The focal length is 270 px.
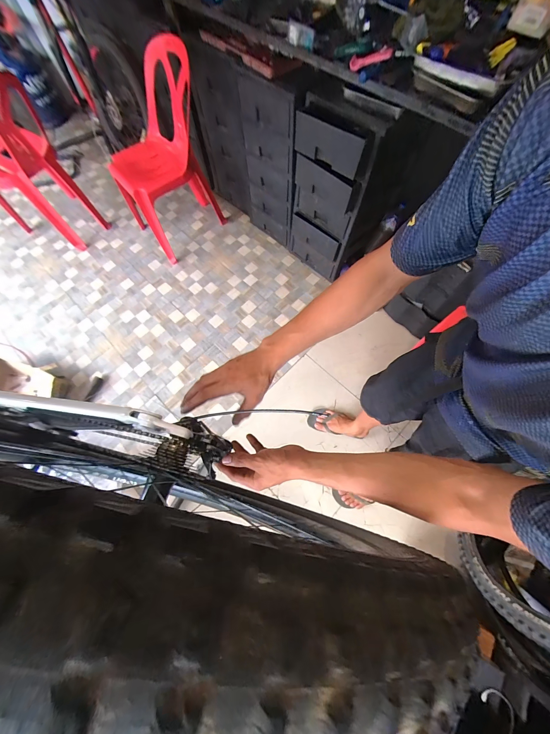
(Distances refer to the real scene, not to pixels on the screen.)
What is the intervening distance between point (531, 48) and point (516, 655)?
165.4 centimetres

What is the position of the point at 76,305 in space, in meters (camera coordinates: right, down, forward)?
(-1.171, -0.364, 1.590)

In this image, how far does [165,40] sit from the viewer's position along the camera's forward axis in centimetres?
119.9

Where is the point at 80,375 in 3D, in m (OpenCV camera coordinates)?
(-1.014, 0.045, 1.407)

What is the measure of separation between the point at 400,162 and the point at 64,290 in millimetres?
1911

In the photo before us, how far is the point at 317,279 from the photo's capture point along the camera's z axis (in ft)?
5.170

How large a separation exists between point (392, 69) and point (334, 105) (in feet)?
0.676

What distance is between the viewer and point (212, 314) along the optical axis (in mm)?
1542

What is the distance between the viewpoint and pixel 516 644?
805 millimetres

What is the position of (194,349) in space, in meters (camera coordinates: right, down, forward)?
(-0.439, -0.096, 1.466)

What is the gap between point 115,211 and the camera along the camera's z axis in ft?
6.058

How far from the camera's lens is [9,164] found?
143.6cm

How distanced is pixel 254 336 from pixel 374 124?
975mm

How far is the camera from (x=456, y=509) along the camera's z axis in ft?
1.062

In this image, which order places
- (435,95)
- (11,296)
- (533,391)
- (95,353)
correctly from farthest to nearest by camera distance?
(11,296) > (95,353) > (435,95) > (533,391)

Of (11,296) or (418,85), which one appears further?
(11,296)

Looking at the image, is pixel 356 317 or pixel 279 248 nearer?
pixel 356 317

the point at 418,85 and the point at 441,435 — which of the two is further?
the point at 418,85

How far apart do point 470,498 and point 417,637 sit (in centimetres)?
28.3

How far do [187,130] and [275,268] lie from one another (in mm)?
856

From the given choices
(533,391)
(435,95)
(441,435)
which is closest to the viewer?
(533,391)

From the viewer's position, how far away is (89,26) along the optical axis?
1530 millimetres

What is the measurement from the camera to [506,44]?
0.676m
